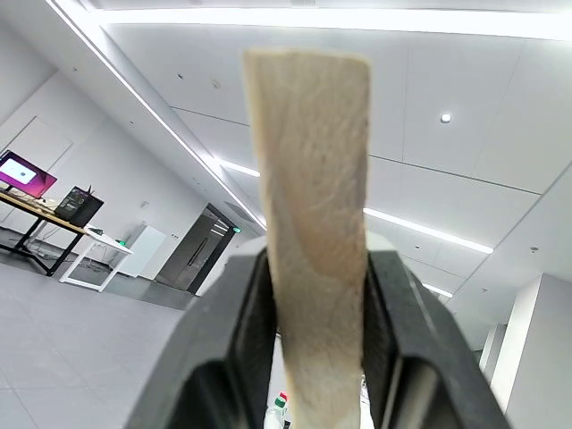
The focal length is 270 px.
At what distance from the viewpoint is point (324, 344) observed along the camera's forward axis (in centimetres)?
7.6

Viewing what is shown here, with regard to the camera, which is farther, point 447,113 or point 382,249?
point 447,113

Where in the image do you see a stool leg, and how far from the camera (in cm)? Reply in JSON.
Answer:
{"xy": [313, 161], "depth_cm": 6.2}

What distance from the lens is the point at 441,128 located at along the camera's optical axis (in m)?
2.004

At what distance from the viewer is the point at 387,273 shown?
0.218ft

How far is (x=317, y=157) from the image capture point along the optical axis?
0.203 ft

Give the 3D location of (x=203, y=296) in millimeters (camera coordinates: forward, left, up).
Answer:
(63, 22, -16)

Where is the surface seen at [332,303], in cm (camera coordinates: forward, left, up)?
(7.0, -0.9, -2.0)

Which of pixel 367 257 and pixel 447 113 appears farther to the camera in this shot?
pixel 447 113

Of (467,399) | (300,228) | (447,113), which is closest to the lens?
(467,399)

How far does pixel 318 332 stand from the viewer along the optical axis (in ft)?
0.243

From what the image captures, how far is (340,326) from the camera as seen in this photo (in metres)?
0.073

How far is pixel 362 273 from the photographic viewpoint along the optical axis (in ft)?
0.223

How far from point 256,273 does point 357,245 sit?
0.087 feet

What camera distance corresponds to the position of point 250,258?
2.90 inches

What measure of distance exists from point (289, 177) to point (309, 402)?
0.070 meters

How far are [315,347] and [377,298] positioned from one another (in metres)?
0.026

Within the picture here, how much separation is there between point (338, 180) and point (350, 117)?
0.046ft
